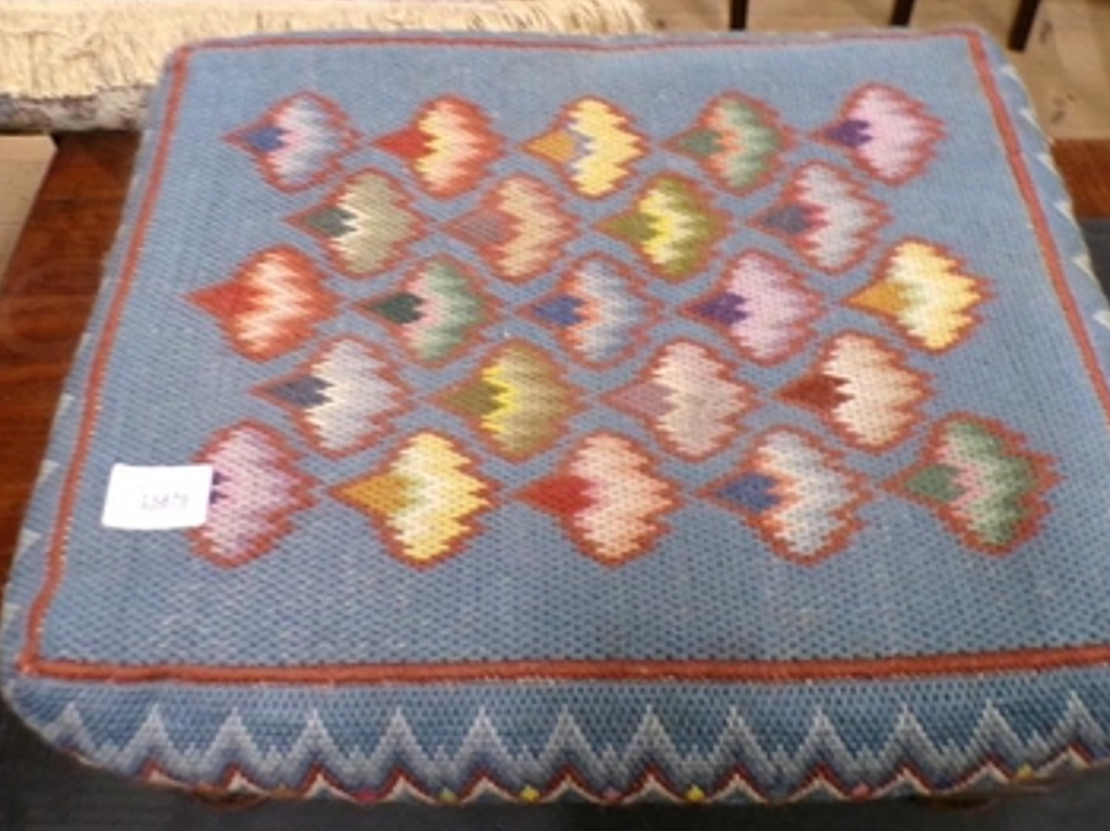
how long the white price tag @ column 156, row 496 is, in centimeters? 3.7
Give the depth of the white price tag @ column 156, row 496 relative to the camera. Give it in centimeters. 44.6
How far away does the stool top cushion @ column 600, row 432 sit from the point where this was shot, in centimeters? 46.5
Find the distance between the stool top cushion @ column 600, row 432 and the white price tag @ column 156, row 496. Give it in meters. 0.154
